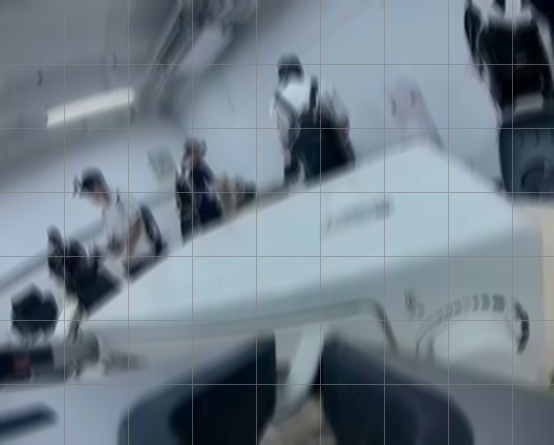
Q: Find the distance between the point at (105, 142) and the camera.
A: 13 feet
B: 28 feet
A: A
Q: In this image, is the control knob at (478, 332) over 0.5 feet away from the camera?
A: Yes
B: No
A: B
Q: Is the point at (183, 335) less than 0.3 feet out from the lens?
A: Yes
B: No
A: B
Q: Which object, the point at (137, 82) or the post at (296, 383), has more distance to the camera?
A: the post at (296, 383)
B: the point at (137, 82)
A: B
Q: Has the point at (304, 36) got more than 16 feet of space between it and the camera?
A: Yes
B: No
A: B
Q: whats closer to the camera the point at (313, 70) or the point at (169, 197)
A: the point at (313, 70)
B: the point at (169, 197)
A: A
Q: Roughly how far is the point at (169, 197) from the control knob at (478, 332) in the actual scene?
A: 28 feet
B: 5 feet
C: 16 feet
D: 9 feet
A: C
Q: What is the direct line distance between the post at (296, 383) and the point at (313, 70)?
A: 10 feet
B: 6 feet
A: A
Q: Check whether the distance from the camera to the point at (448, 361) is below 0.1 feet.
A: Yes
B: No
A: B
